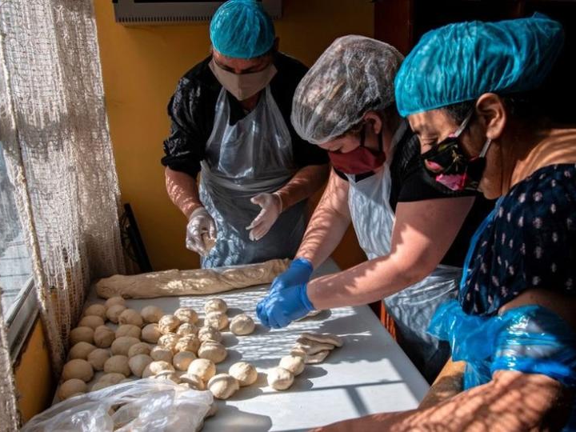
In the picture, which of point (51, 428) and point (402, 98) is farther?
point (51, 428)

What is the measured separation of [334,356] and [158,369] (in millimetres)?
480

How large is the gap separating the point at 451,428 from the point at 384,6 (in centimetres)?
232

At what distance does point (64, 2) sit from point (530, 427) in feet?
6.00

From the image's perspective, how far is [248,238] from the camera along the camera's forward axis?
2302 mm

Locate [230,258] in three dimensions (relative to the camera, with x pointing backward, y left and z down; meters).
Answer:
(-2.34, 0.24, 0.18)

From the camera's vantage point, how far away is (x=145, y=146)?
2.93 meters

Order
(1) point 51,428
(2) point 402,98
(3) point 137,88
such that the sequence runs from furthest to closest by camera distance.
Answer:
(3) point 137,88, (1) point 51,428, (2) point 402,98

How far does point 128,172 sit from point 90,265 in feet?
3.06

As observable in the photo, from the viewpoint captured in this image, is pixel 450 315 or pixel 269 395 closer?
pixel 450 315

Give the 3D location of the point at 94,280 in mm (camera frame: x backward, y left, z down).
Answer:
(-2137, 730, 244)

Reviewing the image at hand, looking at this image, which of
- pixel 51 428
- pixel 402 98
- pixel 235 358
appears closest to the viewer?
pixel 402 98

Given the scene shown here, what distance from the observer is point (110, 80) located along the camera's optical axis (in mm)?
2813

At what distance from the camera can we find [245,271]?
80.0 inches

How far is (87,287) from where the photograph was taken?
2039 millimetres

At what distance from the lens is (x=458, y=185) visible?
100cm

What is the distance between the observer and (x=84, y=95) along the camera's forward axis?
206 centimetres

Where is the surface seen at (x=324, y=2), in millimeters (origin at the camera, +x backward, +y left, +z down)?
(-2864, -188, -1101)

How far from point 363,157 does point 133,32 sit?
180 cm

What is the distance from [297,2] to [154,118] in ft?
3.09

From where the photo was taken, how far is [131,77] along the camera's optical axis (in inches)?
111

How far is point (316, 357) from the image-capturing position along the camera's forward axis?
1534 millimetres

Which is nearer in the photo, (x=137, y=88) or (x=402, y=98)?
(x=402, y=98)
